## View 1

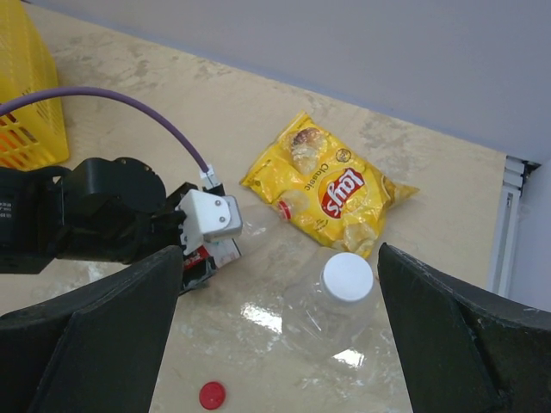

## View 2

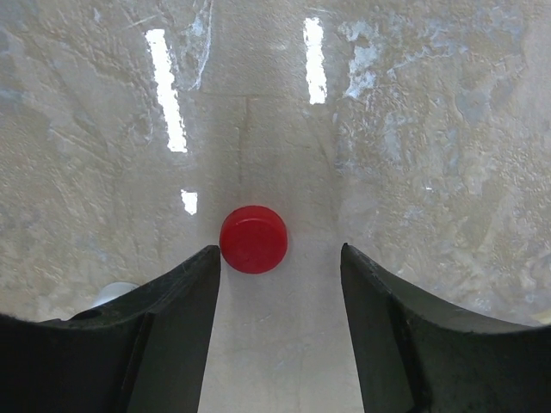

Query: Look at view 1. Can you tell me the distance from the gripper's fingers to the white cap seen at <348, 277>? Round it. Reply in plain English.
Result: Distance from the claw tips to the white cap seen at <348, 277> is estimated at 5 in.
